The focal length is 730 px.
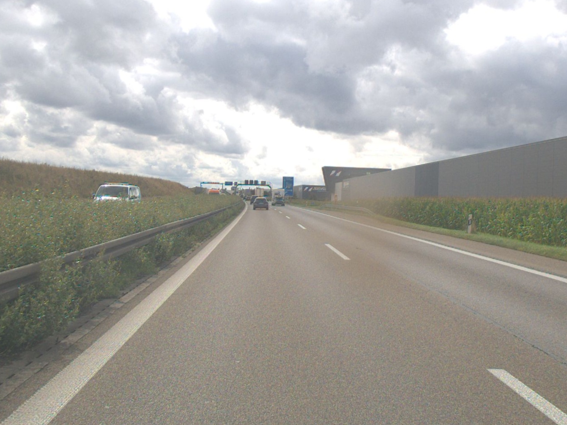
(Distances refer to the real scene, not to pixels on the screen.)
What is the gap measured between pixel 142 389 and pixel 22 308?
178 cm

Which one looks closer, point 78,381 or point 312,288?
point 78,381

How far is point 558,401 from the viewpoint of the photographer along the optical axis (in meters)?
5.73

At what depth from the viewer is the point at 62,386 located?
5984mm

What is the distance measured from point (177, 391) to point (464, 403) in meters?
2.26

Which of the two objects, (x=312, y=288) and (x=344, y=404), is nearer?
(x=344, y=404)

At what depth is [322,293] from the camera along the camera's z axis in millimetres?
11970

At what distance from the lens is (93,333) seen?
8398 mm

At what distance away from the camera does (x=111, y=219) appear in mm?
13917

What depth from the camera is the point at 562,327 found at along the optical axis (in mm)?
8849

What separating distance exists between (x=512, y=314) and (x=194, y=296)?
15.5 ft

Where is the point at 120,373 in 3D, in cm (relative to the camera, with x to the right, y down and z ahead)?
(-145, 136, 649)

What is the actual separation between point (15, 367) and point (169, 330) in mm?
2202

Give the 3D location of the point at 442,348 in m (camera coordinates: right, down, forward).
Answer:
(1.66, 1.36, 7.66)

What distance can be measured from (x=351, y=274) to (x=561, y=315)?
5.56 meters

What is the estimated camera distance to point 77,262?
9733mm

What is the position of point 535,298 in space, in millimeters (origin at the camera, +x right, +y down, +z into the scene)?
(4018, 1311, 11634)

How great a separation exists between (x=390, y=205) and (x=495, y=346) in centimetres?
6519

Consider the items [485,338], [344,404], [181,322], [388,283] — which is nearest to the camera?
[344,404]

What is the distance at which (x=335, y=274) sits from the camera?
585 inches

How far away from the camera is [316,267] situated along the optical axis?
16277 millimetres

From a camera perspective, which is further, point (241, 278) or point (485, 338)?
point (241, 278)

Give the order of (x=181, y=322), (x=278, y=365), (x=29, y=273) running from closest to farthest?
(x=278, y=365) < (x=29, y=273) < (x=181, y=322)
